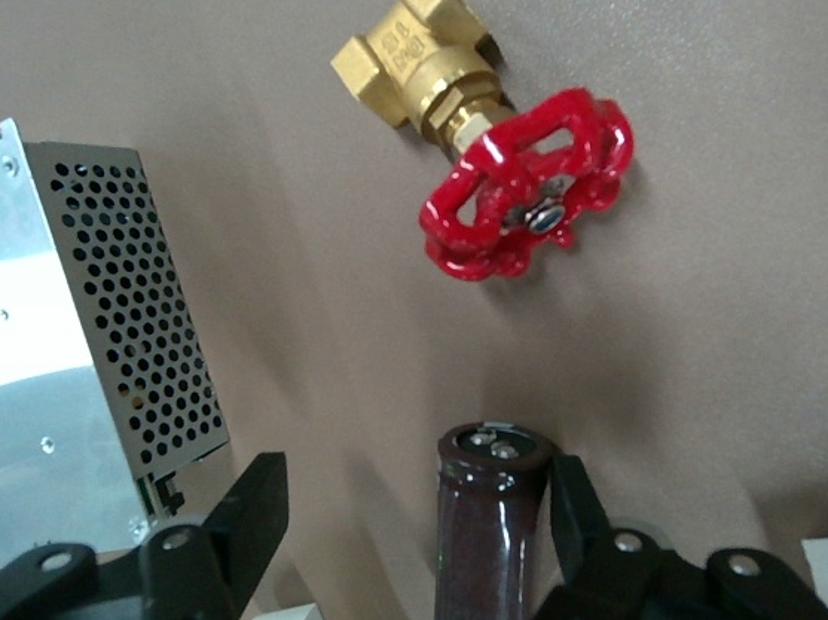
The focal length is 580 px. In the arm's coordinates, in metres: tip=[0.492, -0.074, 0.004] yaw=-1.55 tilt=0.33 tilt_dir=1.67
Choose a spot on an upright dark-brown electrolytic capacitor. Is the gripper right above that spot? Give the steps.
Upright dark-brown electrolytic capacitor: pixel (486, 540)
Going straight down, the gripper lands at: (432, 478)
Offset right in the image ≈ 0.025 m
Offset up in the image ≈ -0.001 m
Image right, in the arm's axes = (cos(yaw), sin(yaw)) = (cos(-1.55), sin(-1.55)) = (0.021, -1.000)
Image up, in the arm's axes = (-sin(yaw), cos(yaw)) = (1.000, 0.021)
Move = offset right · image right + offset up · image up = 0.025 · (0.021, -1.000) + (-0.001) · (1.000, 0.021) = (0.000, -0.025) m
Goal = tip + move = (0.492, -0.074) + (0.000, -0.025) = (0.492, -0.099) m
Distance to move = √(0.000² + (-0.025)²) = 0.025 m
Lined up (within 0.02 m)? 0.025 ≥ 0.02, so no
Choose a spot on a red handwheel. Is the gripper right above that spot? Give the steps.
Red handwheel: pixel (524, 183)
Going straight down, the gripper lands at: (432, 478)
Offset right in the image ≈ 0.040 m
Offset up in the image ≈ 0.085 m
Image right, in the arm's axes = (cos(yaw), sin(yaw)) = (cos(-1.55), sin(-1.55)) = (0.021, -1.000)
Image up, in the arm's axes = (-sin(yaw), cos(yaw)) = (1.000, 0.021)
Move = offset right · image right + offset up · image up = 0.040 · (0.021, -1.000) + 0.085 · (1.000, 0.021) = (0.086, -0.038) m
Goal = tip + move = (0.492, -0.074) + (0.086, -0.038) = (0.578, -0.112) m
Distance to move = √(0.086² + (-0.038)²) = 0.094 m
Lined up (within 0.02 m)? 0.094 ≥ 0.02, so no
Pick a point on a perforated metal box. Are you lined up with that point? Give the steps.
Perforated metal box: pixel (107, 347)
Going straight down, the gripper lands at: (432, 478)
Offset right in the image ≈ -0.089 m
Offset up in the image ≈ 0.044 m
Image right, in the arm's axes = (cos(yaw), sin(yaw)) = (cos(-1.55), sin(-1.55)) = (0.021, -1.000)
Image up, in the arm's axes = (-sin(yaw), cos(yaw)) = (1.000, 0.021)
Move = offset right · image right + offset up · image up = -0.089 · (0.021, -1.000) + 0.044 · (1.000, 0.021) = (0.042, 0.090) m
Goal = tip + move = (0.492, -0.074) + (0.042, 0.090) = (0.534, 0.016) m
Distance to move = √(0.042² + 0.090²) = 0.099 m
Lined up (within 0.02 m)? 0.099 ≥ 0.02, so no
